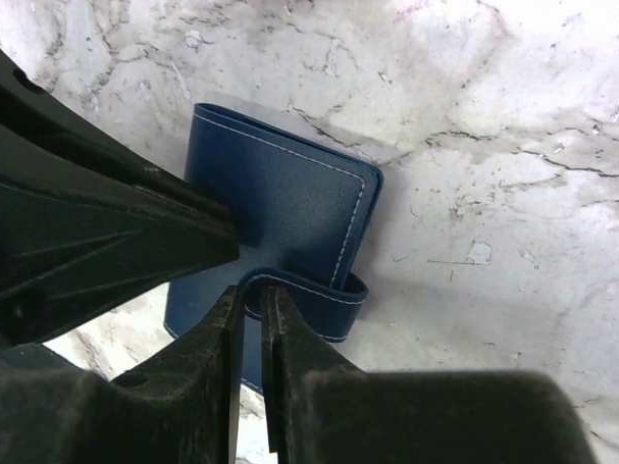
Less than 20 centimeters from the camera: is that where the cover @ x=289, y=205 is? Yes.
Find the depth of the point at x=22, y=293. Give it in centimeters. 13.1
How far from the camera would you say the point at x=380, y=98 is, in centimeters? 14.4
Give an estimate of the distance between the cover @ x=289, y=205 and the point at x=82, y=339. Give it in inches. 7.9
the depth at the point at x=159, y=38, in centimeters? 17.5
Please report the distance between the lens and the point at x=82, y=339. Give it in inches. 10.8
